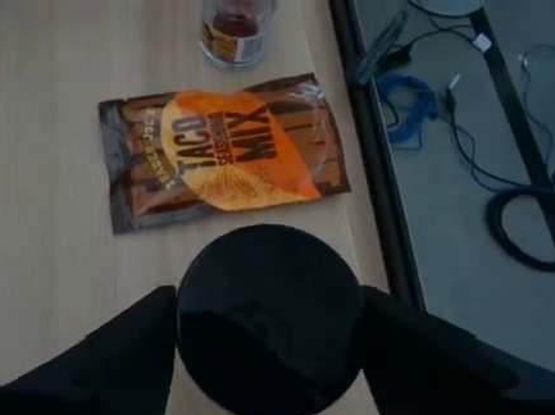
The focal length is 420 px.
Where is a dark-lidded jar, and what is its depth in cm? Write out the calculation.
Location: (236, 19)
Endpoints: (201, 34), (268, 34)
Size in pixels = 268 - 201 = 67 px
Real size ≈ 3.8 cm
Depth = focal length * real size / size in pixels = 420 * 3.8 / 67 = 23.8 cm
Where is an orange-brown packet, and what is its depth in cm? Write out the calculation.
Location: (210, 153)
Endpoints: (108, 168), (337, 128)
Size in pixels = sqrt((337 - 108)^2 + (168 - 128)^2) = 232 px
Real size ≈ 12.4 cm
Depth = focal length * real size / size in pixels = 420 * 12.4 / 232 = 22.4 cm
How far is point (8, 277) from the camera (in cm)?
20.1
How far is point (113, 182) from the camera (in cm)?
21.8
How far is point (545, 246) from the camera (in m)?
1.260
